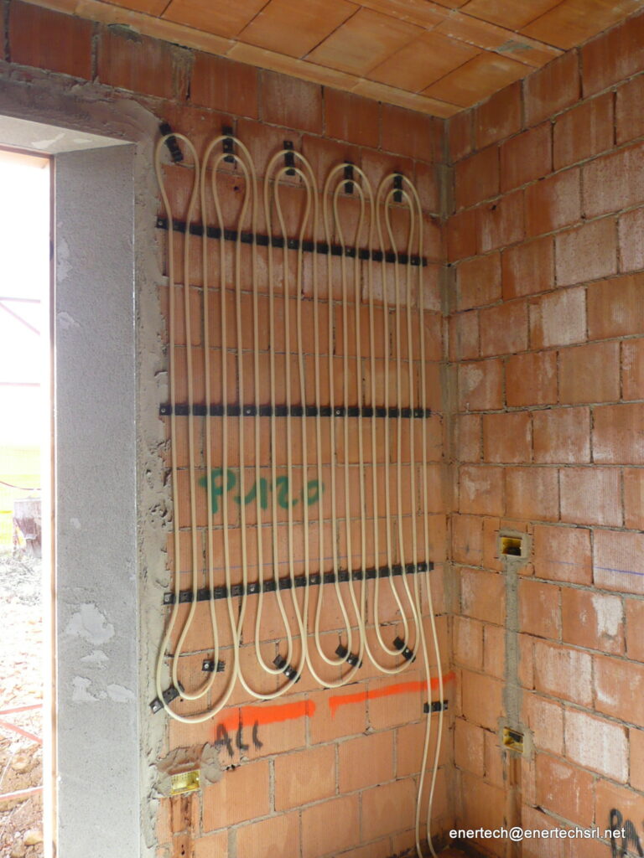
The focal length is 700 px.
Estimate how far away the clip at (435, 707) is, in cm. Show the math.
Edge pixels: (423, 708), (447, 706)
True size: about 9.9 cm
Size in pixels = sqrt((447 - 423)^2 + (708 - 706)^2) = 24 px
Distance from the camera = focal length * true size / size in pixels = 700 * 9.9 / 24 = 288.8 cm
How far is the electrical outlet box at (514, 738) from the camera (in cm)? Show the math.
Edge pixels: (504, 727), (521, 753)
True size: about 11.6 cm
Size in pixels = sqrt((521 - 504)^2 + (753 - 727)^2) = 31 px
Distance from the camera = focal length * true size / size in pixels = 700 * 11.6 / 31 = 261.9 cm
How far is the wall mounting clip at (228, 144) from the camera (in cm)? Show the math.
Edge pixels: (227, 124), (229, 163)
True size: about 13.5 cm
Size in pixels = sqrt((229 - 227)^2 + (163 - 124)^2) = 39 px
Distance from the camera = focal length * true size / size in pixels = 700 * 13.5 / 39 = 242.3 cm
